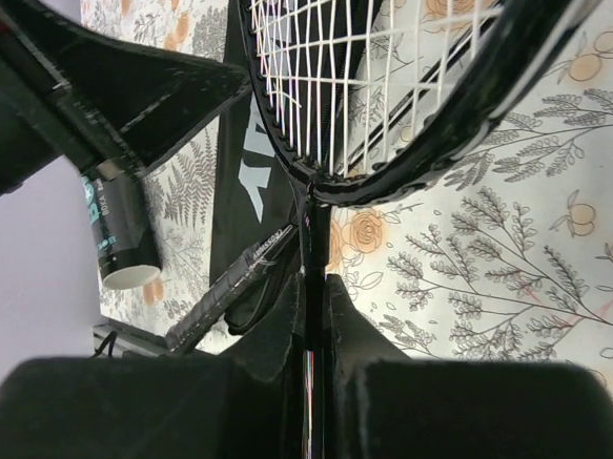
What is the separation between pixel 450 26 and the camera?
8.12 inches

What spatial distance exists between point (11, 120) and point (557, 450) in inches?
9.31

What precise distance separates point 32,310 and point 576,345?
0.832 metres

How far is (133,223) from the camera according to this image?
0.511m

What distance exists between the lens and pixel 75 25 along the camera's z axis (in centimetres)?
18.0

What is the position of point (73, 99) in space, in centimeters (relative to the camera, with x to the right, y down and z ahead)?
(-10.5, -5.9, 18.8)

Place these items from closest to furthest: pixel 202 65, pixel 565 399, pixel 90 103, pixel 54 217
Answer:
pixel 565 399 → pixel 90 103 → pixel 202 65 → pixel 54 217

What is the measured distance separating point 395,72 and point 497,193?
93mm

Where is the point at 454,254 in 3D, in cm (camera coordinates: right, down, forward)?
(7.7, 1.3, 21.2)

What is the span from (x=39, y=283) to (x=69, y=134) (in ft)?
2.208

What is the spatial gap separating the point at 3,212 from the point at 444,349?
30.66 inches

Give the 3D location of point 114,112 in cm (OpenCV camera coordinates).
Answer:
(-9.4, -5.7, 20.2)

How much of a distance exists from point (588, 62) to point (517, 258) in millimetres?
87

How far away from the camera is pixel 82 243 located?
78.9cm

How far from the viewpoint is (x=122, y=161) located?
8.11 inches

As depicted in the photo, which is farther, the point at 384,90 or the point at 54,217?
the point at 54,217

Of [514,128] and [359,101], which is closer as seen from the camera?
[514,128]

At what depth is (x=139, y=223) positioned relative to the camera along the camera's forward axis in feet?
1.698

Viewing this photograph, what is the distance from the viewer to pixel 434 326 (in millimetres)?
223

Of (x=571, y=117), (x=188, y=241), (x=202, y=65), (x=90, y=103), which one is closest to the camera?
(x=571, y=117)

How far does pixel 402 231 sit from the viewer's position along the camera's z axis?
23.7 cm

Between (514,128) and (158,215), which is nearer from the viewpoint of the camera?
(514,128)

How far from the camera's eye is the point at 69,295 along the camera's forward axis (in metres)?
0.773
